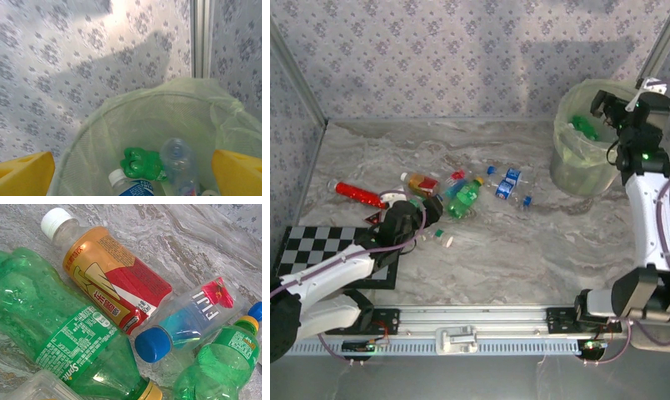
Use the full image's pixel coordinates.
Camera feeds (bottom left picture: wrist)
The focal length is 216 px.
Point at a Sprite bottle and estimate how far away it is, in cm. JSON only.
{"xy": [68, 330], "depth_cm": 14.0}
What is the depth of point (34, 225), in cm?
22.4
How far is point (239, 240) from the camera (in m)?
0.46
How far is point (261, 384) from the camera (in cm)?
31.1
